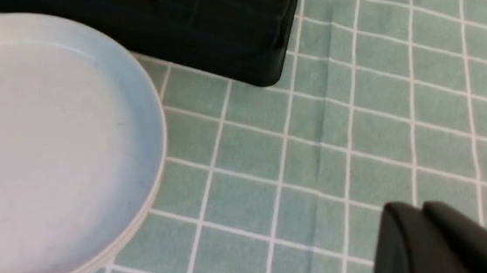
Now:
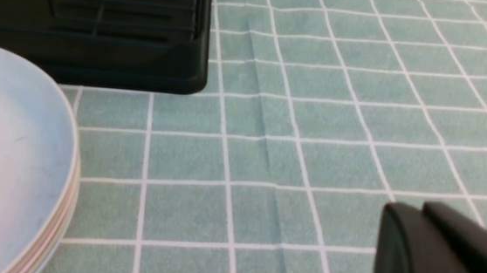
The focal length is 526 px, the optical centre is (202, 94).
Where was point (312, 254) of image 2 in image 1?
[336, 260]
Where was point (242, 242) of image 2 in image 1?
[281, 238]
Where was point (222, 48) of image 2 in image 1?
[301, 39]
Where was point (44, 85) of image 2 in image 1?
[142, 80]
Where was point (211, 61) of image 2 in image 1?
[289, 53]
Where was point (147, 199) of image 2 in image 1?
[212, 185]
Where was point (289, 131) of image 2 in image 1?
[343, 141]
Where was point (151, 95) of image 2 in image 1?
[229, 82]
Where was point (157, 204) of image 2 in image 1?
[219, 192]
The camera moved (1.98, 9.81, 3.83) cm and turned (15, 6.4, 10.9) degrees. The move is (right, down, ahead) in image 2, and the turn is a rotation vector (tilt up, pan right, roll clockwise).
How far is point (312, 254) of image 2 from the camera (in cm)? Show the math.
In image 1: (336, 260)
Lens distortion: small
Corrected for the turn = (336, 260) rotated by (-15, -6.4, -10.9) degrees = (332, 394)
Disparity in y = 394 - 254 = 140 px
Pixels from centre = 394 - 94 = 300 px
Depth = (focal length × move down - pixels from centre × move ahead) / disparity = (526 × 9.81 - 300 × 3.83) / 140 = (5160.06 - 1149) / 140 = 4011.06 / 140 = 28.7 cm
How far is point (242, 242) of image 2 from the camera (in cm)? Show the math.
In image 1: (281, 238)
Lens distortion: small
Corrected for the turn = (281, 238) rotated by (-15, -6.4, -10.9) degrees = (269, 383)
Disparity in y = 383 - 242 = 141 px
Pixels from centre = 383 - 94 = 289 px
Depth = (focal length × move down - pixels from centre × move ahead) / disparity = (526 × 9.81 - 289 × 3.83) / 141 = (5160.06 - 1106.87) / 141 = 4053.19 / 141 = 28.7 cm
